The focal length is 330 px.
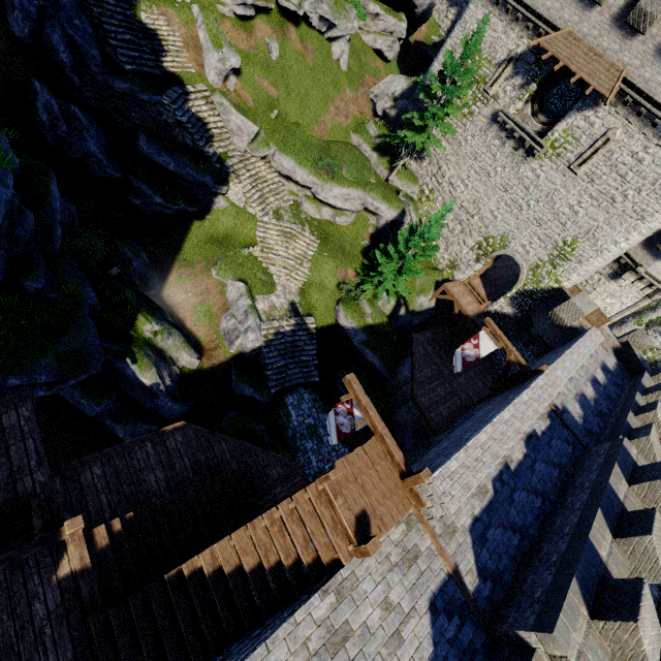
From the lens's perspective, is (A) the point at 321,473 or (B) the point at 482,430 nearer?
(B) the point at 482,430

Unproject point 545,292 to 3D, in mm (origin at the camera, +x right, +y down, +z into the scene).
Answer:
(15240, -2668, 23391)

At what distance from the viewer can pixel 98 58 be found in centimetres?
1567

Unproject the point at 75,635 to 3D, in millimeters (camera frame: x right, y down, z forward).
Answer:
(-5227, 6266, 6785)

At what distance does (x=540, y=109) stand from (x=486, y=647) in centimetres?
2823

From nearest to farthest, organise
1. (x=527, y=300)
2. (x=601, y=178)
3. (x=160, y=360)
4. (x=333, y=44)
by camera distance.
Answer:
(x=160, y=360)
(x=601, y=178)
(x=527, y=300)
(x=333, y=44)

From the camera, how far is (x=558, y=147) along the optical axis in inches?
835

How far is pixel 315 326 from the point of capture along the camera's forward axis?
2236cm

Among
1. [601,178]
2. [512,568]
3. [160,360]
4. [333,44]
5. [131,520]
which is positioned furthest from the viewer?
[333,44]

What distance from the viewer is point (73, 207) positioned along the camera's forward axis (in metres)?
15.0

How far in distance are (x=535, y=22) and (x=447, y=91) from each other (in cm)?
636

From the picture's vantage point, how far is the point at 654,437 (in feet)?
46.2

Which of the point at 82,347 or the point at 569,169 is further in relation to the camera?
the point at 569,169

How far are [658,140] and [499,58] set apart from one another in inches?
448

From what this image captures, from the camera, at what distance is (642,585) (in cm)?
755

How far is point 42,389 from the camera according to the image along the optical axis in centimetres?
1109

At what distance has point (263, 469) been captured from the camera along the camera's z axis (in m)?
13.5

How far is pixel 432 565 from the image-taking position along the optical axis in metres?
8.23

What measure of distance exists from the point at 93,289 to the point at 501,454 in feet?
57.3

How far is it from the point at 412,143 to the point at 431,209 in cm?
534

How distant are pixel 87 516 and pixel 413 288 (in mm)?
23330

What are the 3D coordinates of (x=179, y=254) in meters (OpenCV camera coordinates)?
(-9.08, -4.56, 19.84)

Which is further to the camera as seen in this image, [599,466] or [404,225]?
[404,225]
